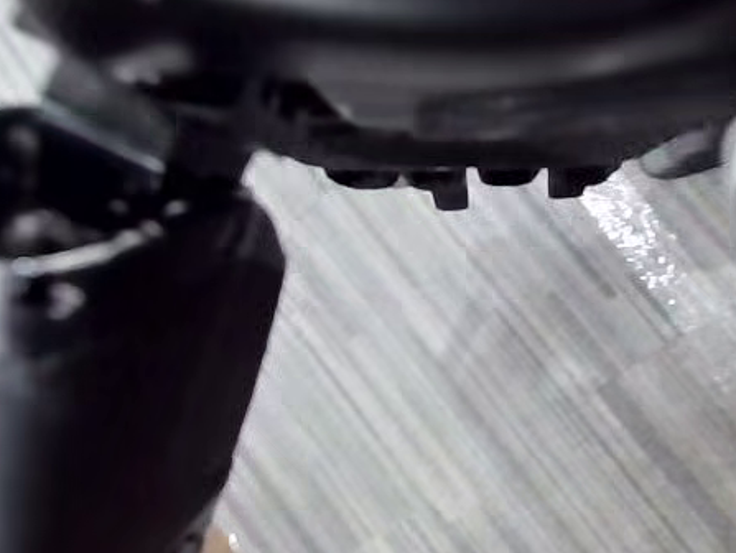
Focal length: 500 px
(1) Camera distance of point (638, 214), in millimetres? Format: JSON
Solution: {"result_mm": 531}
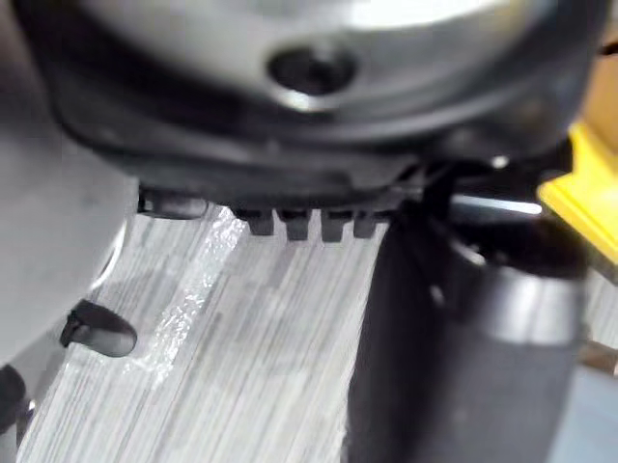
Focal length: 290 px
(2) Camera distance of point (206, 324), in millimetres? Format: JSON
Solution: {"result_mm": 629}
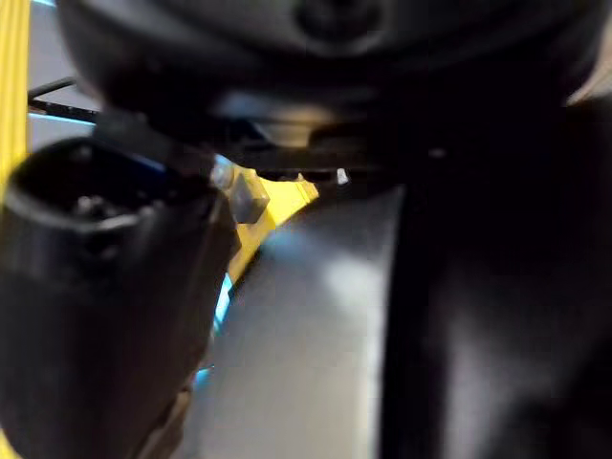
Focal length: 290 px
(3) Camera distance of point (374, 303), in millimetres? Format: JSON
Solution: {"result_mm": 75}
